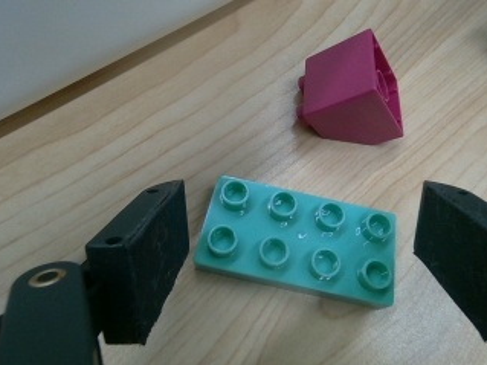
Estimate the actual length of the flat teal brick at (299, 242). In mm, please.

62 millimetres

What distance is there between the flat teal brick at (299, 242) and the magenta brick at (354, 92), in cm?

5.5 centimetres

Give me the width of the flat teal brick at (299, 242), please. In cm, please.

3.0 centimetres

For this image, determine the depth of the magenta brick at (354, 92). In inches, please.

4.6 inches

